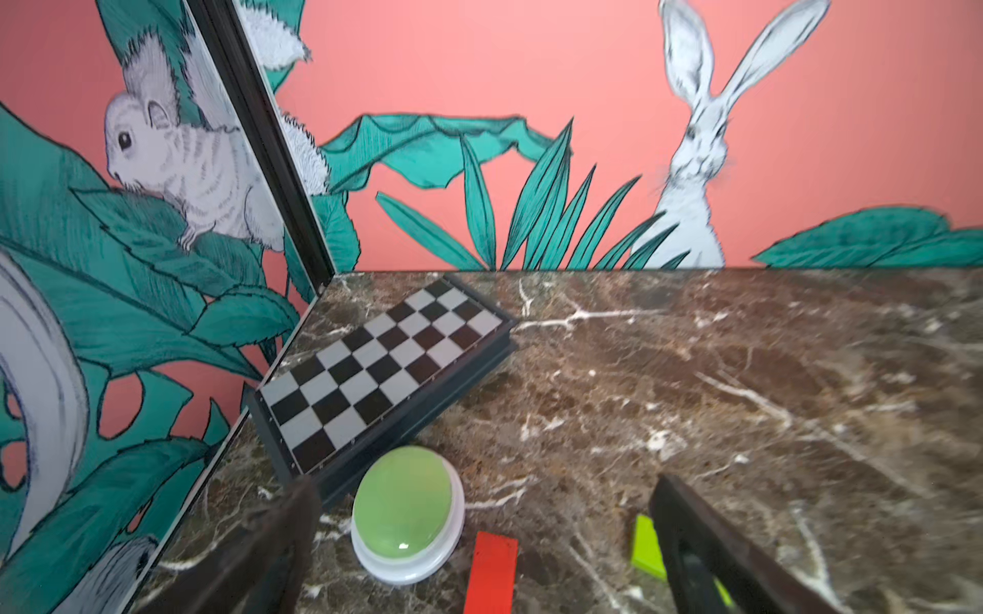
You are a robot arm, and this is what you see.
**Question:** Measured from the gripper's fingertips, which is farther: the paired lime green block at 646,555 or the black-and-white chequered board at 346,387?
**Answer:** black-and-white chequered board

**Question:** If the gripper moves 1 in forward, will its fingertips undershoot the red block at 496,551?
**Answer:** yes

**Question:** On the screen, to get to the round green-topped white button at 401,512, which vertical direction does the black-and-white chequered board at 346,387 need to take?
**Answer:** down

